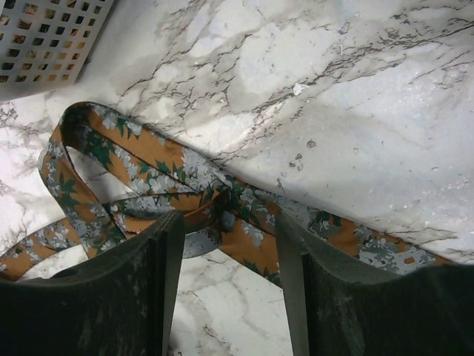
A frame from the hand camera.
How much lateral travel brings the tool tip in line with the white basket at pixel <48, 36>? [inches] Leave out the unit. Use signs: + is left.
4.9
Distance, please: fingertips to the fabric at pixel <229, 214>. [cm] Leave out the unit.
6.8
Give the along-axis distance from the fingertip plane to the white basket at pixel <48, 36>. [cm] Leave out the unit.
12.0
